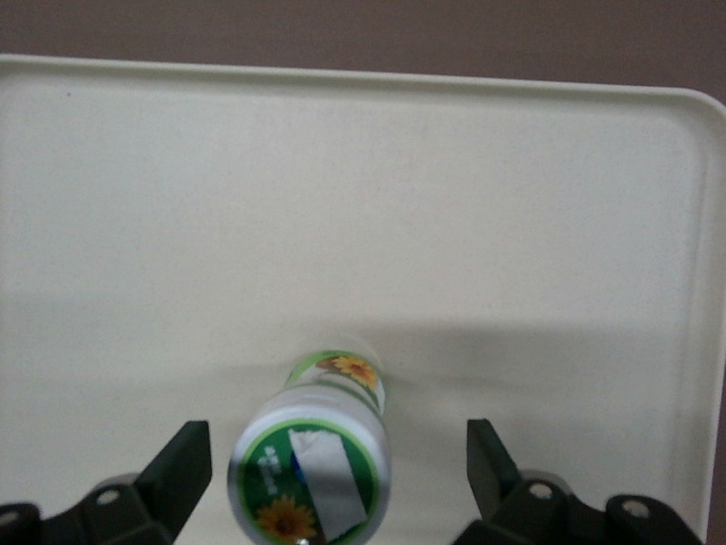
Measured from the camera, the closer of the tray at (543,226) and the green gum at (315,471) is the green gum.
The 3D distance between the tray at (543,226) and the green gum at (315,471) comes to 159 millimeters.
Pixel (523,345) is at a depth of 221 millimeters.
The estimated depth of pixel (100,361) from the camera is 228 millimeters.
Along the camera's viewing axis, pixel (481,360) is 222 millimeters out.
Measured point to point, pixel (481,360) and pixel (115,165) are 212 millimeters apart.
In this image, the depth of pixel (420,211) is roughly 219 millimeters.
